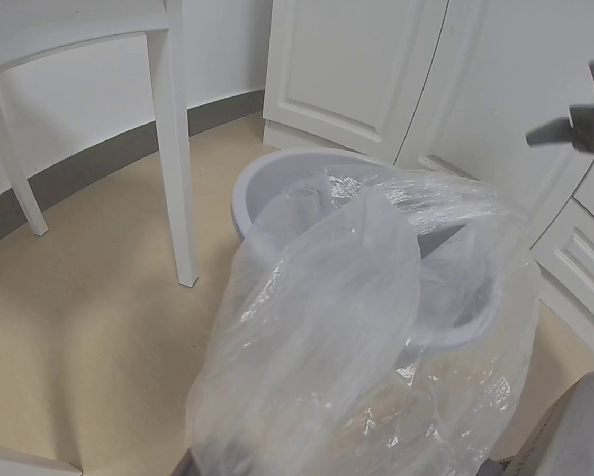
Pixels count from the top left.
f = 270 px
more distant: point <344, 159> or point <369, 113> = point <369, 113>
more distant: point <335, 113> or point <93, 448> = point <335, 113>
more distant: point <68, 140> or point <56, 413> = point <68, 140>
